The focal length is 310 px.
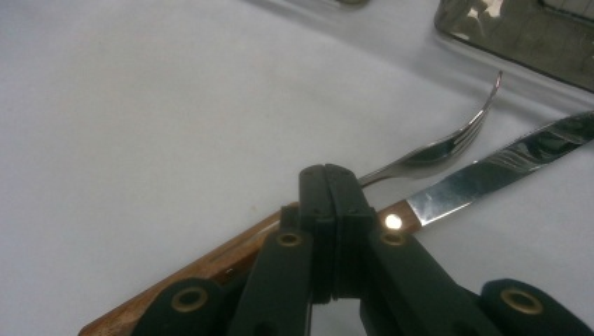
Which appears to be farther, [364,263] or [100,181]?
[100,181]

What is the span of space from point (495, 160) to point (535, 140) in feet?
0.07

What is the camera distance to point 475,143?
137mm

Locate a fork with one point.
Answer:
[450, 144]

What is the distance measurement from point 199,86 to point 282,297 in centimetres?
14.7

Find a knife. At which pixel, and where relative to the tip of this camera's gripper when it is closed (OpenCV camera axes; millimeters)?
(506, 168), offset (80, -6, 15)

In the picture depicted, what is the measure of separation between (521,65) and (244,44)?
0.14 meters

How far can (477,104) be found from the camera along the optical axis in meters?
0.14

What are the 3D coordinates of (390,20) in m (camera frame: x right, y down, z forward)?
(0.053, -0.083, 0.171)

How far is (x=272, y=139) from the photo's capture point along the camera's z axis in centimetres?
15.2

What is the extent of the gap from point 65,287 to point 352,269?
0.449ft

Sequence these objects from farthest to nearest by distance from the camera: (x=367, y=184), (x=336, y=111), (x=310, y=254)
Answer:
(x=336, y=111) > (x=367, y=184) > (x=310, y=254)

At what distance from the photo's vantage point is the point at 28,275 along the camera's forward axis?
0.14 m

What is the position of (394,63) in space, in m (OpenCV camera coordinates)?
(0.051, -0.055, 0.160)

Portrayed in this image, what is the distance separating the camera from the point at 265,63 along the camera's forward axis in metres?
0.17

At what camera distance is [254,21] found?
185 millimetres

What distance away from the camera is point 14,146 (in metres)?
0.17

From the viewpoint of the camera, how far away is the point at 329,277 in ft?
0.25

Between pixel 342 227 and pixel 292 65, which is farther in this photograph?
pixel 292 65
